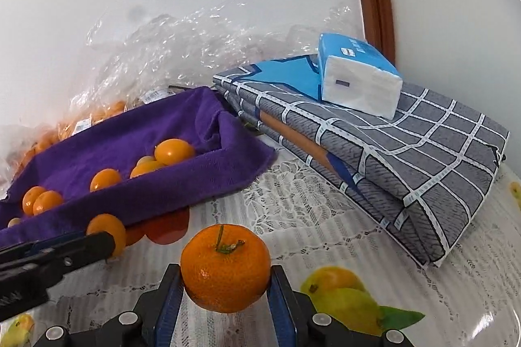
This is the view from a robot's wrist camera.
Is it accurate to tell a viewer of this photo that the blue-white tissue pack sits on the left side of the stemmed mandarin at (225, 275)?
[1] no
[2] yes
[1]
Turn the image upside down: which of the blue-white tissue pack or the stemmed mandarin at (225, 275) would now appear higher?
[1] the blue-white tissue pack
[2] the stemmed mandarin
[2]
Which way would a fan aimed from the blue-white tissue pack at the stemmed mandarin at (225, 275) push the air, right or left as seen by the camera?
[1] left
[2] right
[1]
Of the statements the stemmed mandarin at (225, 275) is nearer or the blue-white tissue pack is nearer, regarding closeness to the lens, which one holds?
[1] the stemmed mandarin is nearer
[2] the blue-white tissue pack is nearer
[1]
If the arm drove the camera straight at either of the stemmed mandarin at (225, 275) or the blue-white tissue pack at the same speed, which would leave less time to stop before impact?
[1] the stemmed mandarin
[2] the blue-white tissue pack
[1]
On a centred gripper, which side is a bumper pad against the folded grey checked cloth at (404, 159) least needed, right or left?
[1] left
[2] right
[1]
